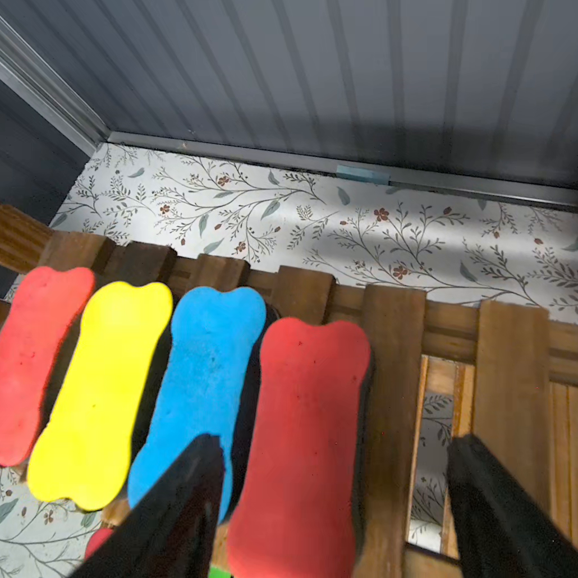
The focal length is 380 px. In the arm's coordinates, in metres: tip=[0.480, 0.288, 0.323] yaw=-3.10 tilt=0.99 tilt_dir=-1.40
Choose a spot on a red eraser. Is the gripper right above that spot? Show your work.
Red eraser: pixel (289, 529)
Where the gripper would land: (353, 456)
Gap right in the picture ≈ -0.019 m
Gap up in the picture ≈ -0.017 m
Picture right, in the arm's axes = (cos(yaw), sin(yaw)) = (cos(-3.10), sin(-3.10)) = (-0.999, -0.042)
Picture up, in the arm's axes = (-sin(yaw), cos(yaw)) = (0.042, -0.999)
Move = gap right · picture right + gap up · picture up = -0.019 · (-0.999, -0.042) + (-0.017) · (0.042, -0.999) = (0.018, 0.018) m
New position = tip + move = (0.480, 0.288) + (0.018, 0.018) = (0.498, 0.306) m
Length of the move = √(0.018² + 0.018²) = 0.025 m
Lined up (within 0.02 m)? 0.025 ≥ 0.02, so no
